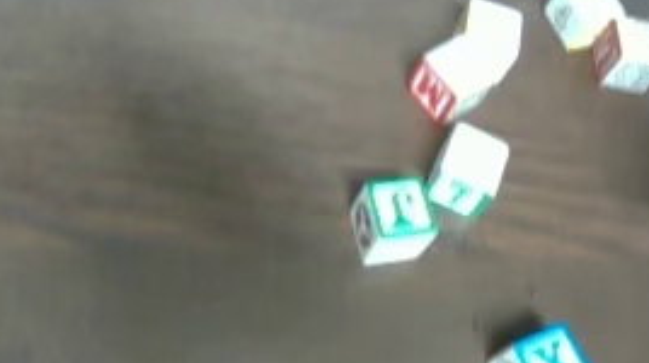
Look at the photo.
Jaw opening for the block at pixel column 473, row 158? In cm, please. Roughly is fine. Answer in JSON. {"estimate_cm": 3}
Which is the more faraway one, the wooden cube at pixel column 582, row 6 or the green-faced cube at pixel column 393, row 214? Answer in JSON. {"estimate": "wooden cube"}
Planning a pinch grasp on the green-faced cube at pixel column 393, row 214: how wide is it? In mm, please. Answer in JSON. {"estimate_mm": 38}
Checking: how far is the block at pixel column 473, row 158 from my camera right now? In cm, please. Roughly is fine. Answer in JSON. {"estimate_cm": 39}
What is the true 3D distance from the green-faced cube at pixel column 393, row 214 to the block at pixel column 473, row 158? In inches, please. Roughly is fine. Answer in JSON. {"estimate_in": 2}
